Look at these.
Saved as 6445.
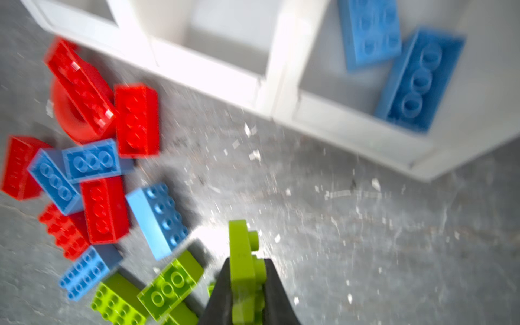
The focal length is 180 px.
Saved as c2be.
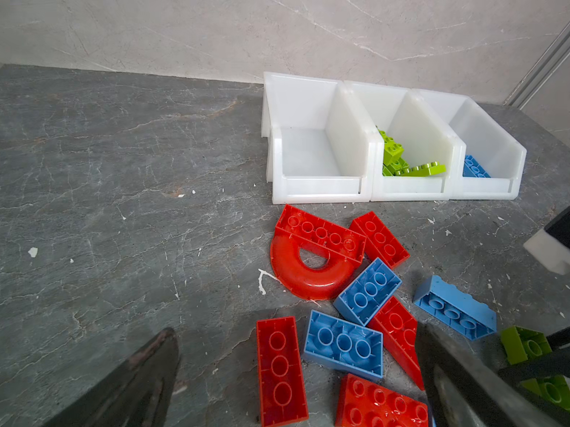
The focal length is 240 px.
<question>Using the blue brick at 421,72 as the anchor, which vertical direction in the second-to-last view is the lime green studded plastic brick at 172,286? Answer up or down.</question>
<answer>down</answer>
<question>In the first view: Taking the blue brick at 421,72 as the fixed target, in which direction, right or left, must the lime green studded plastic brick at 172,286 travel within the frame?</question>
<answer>right</answer>
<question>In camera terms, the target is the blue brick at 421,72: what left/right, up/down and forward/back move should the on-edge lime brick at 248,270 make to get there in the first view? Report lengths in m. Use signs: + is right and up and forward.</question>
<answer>+0.123, +0.099, +0.058</answer>
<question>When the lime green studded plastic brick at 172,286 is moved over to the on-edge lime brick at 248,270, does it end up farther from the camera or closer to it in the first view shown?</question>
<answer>closer</answer>
